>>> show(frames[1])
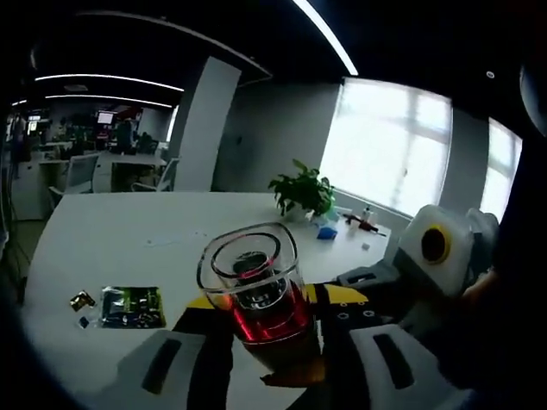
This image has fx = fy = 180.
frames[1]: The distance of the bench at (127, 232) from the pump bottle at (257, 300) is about 68 cm.
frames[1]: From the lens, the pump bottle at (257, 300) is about 7 cm away.
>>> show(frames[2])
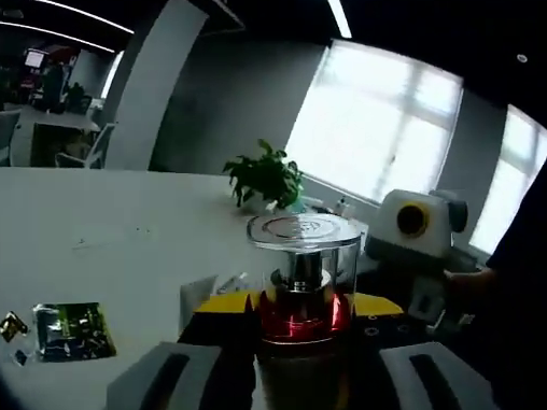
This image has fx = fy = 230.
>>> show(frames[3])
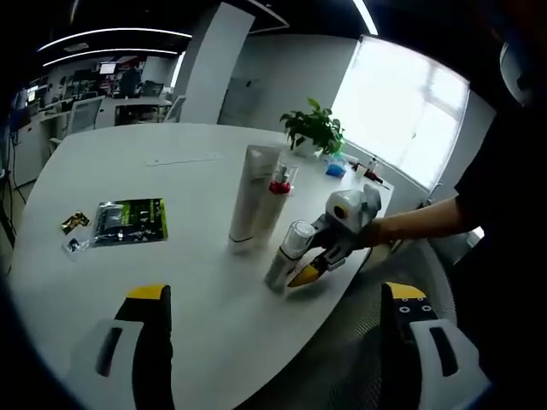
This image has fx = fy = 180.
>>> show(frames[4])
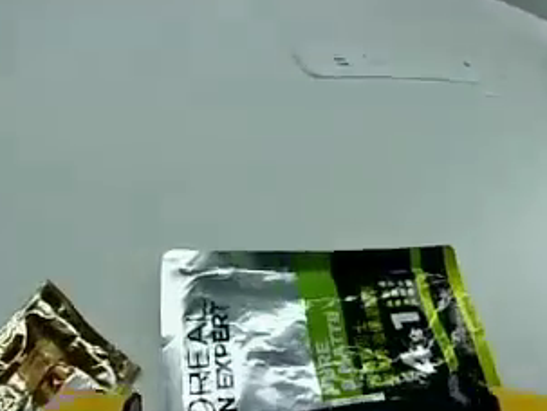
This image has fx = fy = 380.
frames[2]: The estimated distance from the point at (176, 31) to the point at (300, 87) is 192 cm.
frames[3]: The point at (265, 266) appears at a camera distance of 30 cm.
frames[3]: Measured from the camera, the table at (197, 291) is 22 cm away.
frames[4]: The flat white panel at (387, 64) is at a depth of 37 cm.
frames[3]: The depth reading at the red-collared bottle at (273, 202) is 28 cm.
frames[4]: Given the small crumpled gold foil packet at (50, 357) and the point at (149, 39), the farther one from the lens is the point at (149, 39).
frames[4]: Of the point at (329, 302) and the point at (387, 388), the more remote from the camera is the point at (329, 302).
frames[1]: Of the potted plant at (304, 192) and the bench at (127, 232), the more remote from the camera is the potted plant.
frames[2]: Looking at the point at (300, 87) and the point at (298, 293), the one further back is the point at (300, 87).
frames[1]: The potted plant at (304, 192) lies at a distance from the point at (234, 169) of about 300 cm.
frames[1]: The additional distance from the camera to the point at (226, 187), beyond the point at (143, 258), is 359 cm.
